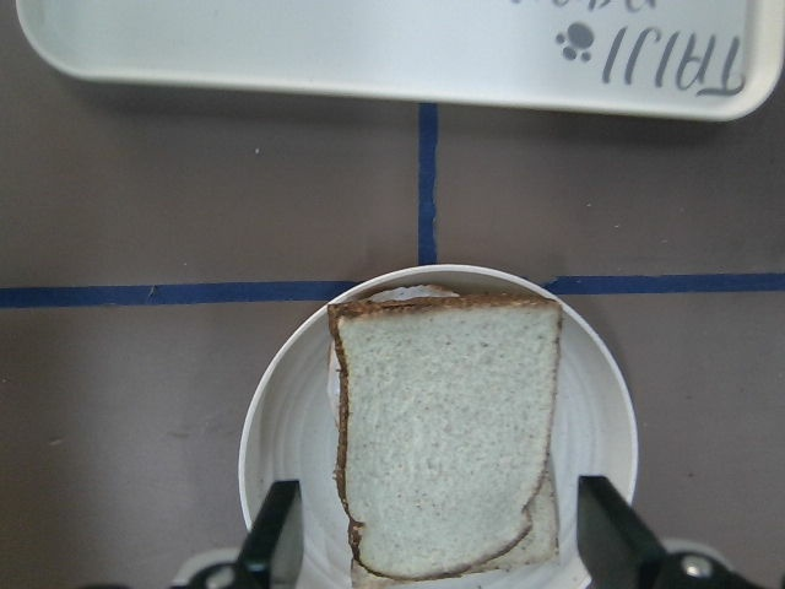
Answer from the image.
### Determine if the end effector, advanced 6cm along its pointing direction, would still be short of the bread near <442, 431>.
Yes

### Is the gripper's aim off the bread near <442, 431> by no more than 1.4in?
Yes

